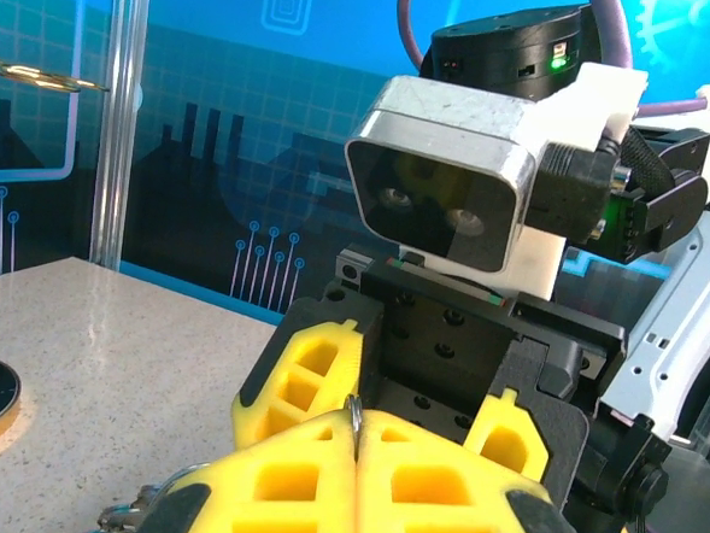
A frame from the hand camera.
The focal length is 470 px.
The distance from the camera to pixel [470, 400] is 0.162 m.
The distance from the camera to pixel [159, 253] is 0.848 m.
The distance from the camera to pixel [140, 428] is 0.451 m.
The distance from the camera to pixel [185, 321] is 0.683 m.
